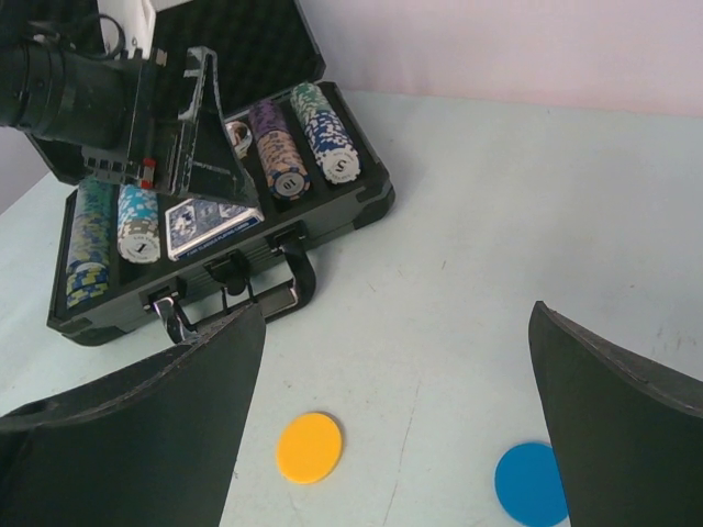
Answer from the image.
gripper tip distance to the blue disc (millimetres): 210
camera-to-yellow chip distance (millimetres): 344
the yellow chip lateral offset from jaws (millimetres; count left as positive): 64
